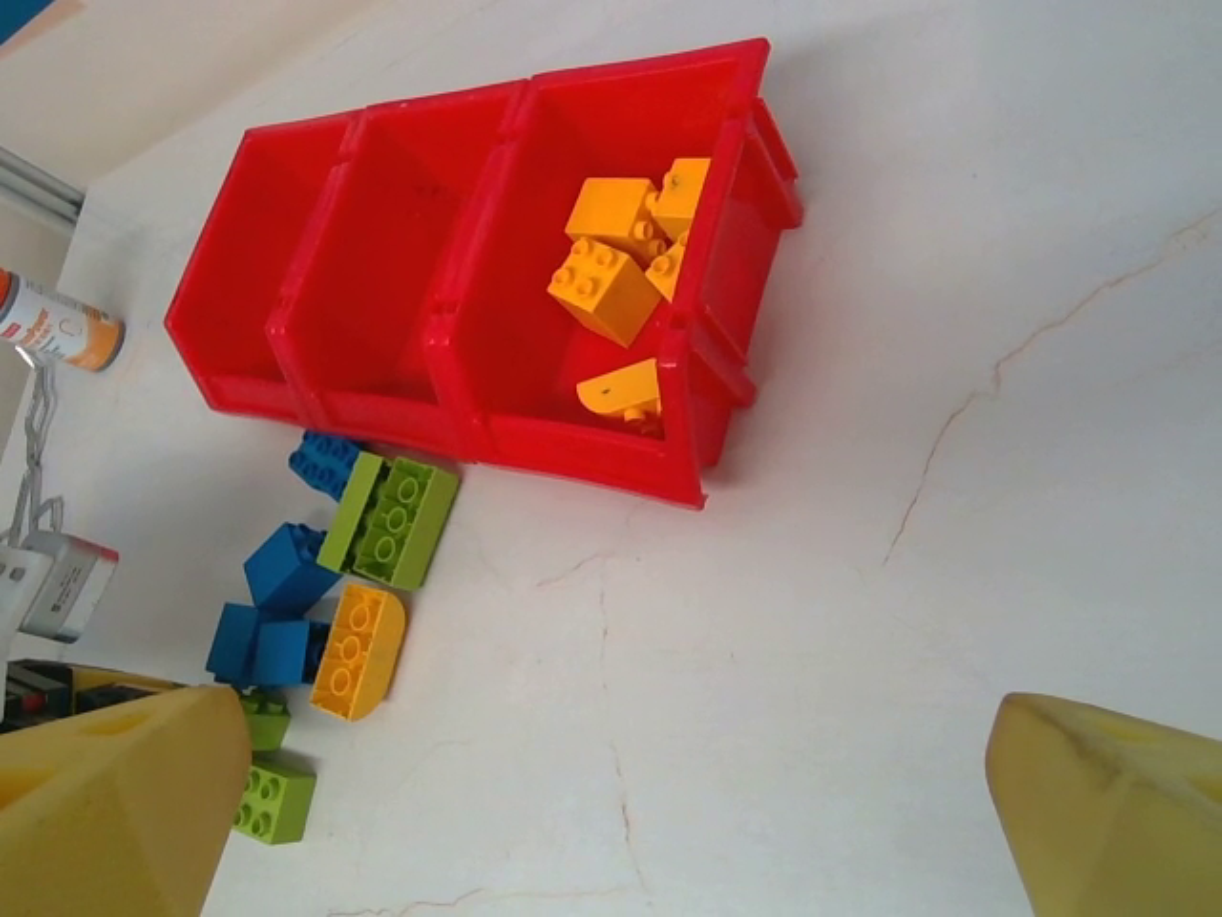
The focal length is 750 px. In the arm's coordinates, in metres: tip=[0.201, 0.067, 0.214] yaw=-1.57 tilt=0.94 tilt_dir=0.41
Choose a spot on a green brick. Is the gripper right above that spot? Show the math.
Green brick: pixel (273, 810)
Where the gripper would land: (896, 740)
Gap right in the image ≈ -0.295 m
Gap up in the image ≈ -0.034 m
Image right, in the arm's axes = (cos(yaw), sin(yaw)) = (cos(-1.57), sin(-1.57)) = (0.001, -1.000)
Image up, in the arm's axes = (-sin(yaw), cos(yaw)) = (1.000, 0.001)
Move = gap right × image right + gap up × image up = -0.295 × (0.001, -1.000) + (-0.034) × (1.000, 0.001) = (-0.034, 0.295) m
New position = tip + move = (0.201, 0.067) + (-0.034, 0.295) = (0.167, 0.362) m
Length of the move = √((-0.034)² + 0.295²) = 0.297 m
Lined up (within 0.02 m)? 0.297 ≥ 0.02, so no
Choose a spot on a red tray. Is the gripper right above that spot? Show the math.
Red tray: pixel (396, 319)
Where the gripper would land: (896, 740)
Gap right in the image ≈ -0.252 m
Gap up in the image ≈ 0.234 m
Image right, in the arm's axes = (cos(yaw), sin(yaw)) = (cos(-1.57), sin(-1.57)) = (0.001, -1.000)
Image up, in the arm's axes = (-sin(yaw), cos(yaw)) = (1.000, 0.001)
Move = gap right × image right + gap up × image up = -0.252 × (0.001, -1.000) + 0.234 × (1.000, 0.001) = (0.234, 0.252) m
New position = tip + move = (0.201, 0.067) + (0.234, 0.252) = (0.435, 0.319) m
Length of the move = √(0.234² + 0.252²) = 0.344 m
Lined up (within 0.02 m)? 0.344 ≥ 0.02, so no
